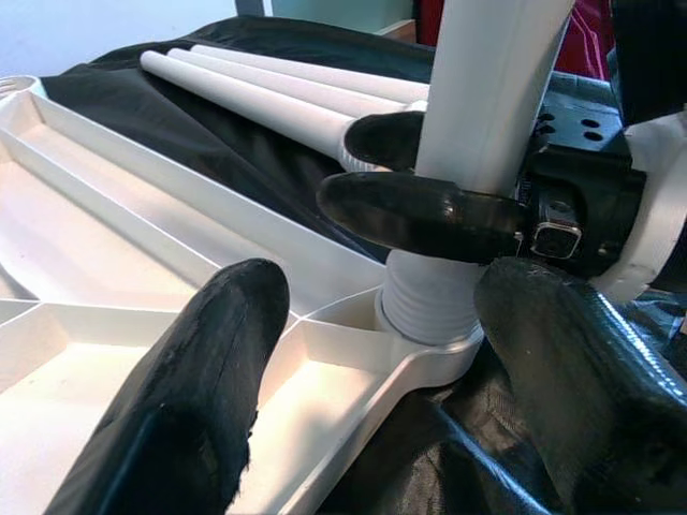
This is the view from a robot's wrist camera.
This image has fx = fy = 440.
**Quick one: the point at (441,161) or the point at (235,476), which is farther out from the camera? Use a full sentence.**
Between the point at (441,161) and the point at (235,476), the one that lies farther from the camera is the point at (441,161).

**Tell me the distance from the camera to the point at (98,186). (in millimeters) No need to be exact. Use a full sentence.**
The camera sees the point at (98,186) at a depth of 305 millimetres.

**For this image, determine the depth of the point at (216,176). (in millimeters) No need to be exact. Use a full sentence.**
Seen from the camera, the point at (216,176) lies at a depth of 315 millimetres.

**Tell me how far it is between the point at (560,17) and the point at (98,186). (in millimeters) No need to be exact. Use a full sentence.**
Between the point at (560,17) and the point at (98,186), the distance is 305 millimetres.

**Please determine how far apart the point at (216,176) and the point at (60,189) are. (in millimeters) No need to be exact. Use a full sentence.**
From the point at (216,176) to the point at (60,189) it is 107 millimetres.

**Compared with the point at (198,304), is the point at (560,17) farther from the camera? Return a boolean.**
True

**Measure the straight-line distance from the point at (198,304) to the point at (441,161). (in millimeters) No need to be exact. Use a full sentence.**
Measured point to point, the point at (198,304) and the point at (441,161) are 94 millimetres apart.

